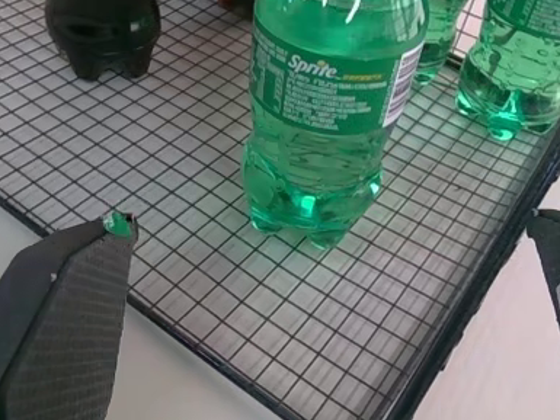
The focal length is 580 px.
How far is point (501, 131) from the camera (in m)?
0.342
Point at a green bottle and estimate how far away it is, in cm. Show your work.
Position in the image: (333, 53)
Edges: (251, 39), (419, 52)
Apparent span = √((419 - 251)² + (52 - 39)²) = 169 px
Actual span ≈ 6.0 cm
Distance = focal length × actual span / apparent span = 580 × 6.0 / 169 = 20.6 cm
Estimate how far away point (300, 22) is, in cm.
19.1
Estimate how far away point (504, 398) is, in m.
0.233
